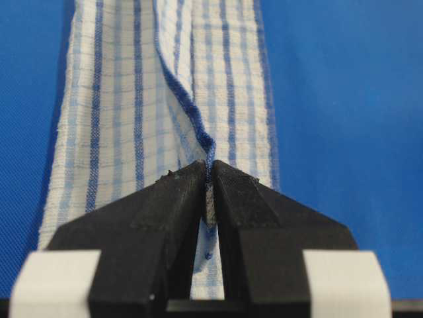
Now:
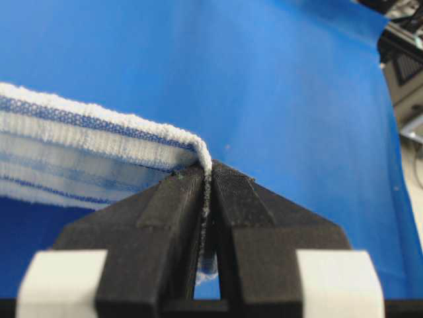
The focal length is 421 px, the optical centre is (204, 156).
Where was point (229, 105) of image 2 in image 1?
out of view
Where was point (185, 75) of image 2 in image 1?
out of view
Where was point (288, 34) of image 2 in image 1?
out of view
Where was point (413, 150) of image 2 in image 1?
out of view
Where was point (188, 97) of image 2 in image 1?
out of view
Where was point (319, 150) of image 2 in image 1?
out of view
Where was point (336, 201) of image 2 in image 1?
out of view
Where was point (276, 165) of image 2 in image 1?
out of view
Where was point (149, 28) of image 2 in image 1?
out of view
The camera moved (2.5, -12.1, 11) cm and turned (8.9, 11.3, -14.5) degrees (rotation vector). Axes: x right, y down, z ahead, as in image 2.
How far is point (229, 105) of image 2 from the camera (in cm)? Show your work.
Match in image 1: out of view, so can't triangulate
Depth by eye ≈ 34.5 cm
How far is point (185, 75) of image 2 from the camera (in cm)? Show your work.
Match in image 1: out of view, so can't triangulate
Depth by eye ≈ 34.0 cm
